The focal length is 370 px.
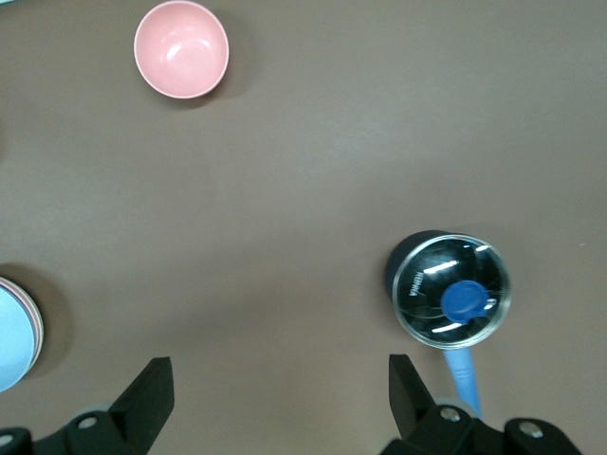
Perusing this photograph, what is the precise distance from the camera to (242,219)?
0.61m

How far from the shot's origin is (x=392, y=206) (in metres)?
0.60

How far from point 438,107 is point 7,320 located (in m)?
0.78

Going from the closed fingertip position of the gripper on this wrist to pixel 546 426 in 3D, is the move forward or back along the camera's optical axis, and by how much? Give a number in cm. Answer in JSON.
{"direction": "back", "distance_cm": 6.9}

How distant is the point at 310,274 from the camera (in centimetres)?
61.5

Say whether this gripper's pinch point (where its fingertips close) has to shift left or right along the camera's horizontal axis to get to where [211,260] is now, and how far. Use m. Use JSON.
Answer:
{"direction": "left", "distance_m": 0.148}

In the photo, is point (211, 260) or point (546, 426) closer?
point (546, 426)

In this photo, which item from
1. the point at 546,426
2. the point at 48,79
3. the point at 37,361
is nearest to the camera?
the point at 546,426

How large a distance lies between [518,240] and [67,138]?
0.76m

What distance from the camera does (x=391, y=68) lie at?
0.58 metres

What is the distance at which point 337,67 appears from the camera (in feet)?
1.90

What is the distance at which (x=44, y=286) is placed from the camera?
24.21 inches

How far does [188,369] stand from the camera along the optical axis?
2.075 ft

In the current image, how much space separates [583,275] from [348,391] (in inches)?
17.57

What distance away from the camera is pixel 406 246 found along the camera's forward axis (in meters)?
0.56

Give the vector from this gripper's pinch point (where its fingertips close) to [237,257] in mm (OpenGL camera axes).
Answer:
(-103, 12, -449)

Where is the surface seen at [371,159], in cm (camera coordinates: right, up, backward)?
(10.6, 11.2, -59.6)

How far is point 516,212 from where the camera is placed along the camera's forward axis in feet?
1.98

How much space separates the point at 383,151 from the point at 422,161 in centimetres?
6.6

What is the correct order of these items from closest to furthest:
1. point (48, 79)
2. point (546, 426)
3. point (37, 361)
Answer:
point (546, 426), point (48, 79), point (37, 361)

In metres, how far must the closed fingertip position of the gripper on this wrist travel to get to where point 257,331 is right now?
0.48

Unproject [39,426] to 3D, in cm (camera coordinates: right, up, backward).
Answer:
(-46.9, -34.7, -64.1)

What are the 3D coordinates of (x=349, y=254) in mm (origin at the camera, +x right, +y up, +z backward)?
(72, -42, -612)

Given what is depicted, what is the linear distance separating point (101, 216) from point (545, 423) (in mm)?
653

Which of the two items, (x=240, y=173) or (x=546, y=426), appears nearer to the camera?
(x=546, y=426)

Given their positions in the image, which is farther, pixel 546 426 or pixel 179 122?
pixel 179 122

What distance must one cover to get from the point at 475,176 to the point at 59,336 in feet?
2.47
